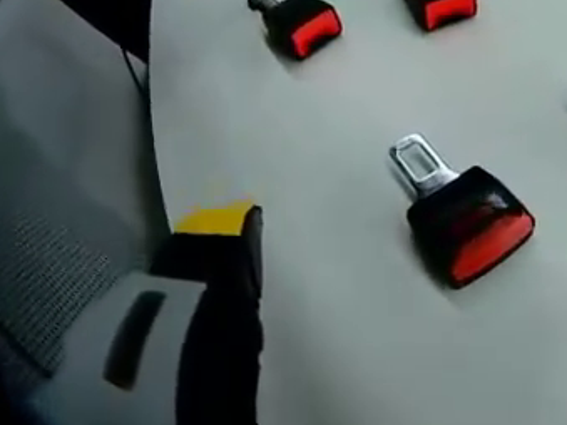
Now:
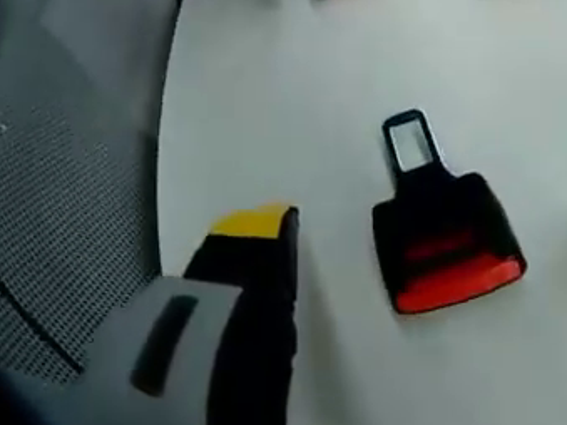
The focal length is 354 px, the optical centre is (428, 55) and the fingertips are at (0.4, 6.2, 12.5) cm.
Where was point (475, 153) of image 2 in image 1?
[465, 156]
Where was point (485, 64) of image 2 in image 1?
[452, 92]
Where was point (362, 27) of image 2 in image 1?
[340, 83]
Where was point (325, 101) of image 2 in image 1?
[327, 144]
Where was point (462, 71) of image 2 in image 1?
[435, 101]
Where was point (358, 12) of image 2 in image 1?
[333, 71]
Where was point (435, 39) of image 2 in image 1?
[406, 81]
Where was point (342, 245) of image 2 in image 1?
[382, 250]
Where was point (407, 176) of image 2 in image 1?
[423, 184]
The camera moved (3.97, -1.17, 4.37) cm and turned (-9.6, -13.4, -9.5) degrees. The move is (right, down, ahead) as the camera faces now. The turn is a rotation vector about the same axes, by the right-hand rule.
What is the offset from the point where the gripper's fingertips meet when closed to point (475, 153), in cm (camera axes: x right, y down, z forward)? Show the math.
Same point in image 1: (465, 156)
Lens distortion: small
Without the rotation = (465, 156) rotated by (9.6, 13.4, 9.5) degrees = (536, 109)
Parallax in x = 536 - 475 = 61 px
Pixels from centre = 536 - 428 = 108 px
Depth = (focal length × move right - pixels from centre × move ahead) / parallax = (354 × 3.97 - 108 × 4.37) / 61 = (1405.38 - 471.96) / 61 = 933.42 / 61 = 15.3 cm
Right of the camera = (x - centre x) × depth / focal length = (475 - 428) × 15.3 / 354 = 2.0 cm
Down from the camera = (y - centre y) × depth / focal length = (153 - 55) × 15.3 / 354 = 4.2 cm
Offset = (right, down, depth) - fingertips = (2.0, 4.2, 15.3) - (0.4, 6.2, 12.5) = (1.6, -2.0, 2.8) cm
Would the fingertips close on that exact spot? no
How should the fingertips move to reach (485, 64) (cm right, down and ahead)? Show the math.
Same point in image 1: (452, 92)
Lens distortion: small
Without the rotation = (452, 92) rotated by (9.6, 13.4, 9.5) degrees = (536, 44)
Parallax in x = 536 - 485 = 51 px
Pixels from centre = 536 - 428 = 108 px
Depth = (focal length × move right - pixels from centre × move ahead) / parallax = (354 × 3.97 - 108 × 4.37) / 51 = (1405.38 - 471.96) / 51 = 933.42 / 51 = 18.3 cm
Right of the camera = (x - centre x) × depth / focal length = (485 - 428) × 18.3 / 354 = 2.9 cm
Down from the camera = (y - centre y) × depth / focal length = (64 - 55) × 18.3 / 354 = 0.5 cm
Offset = (right, down, depth) - fingertips = (2.9, 0.5, 18.3) - (0.4, 6.2, 12.5) = (2.5, -5.7, 5.8) cm
Would the fingertips close on that exact spot? no
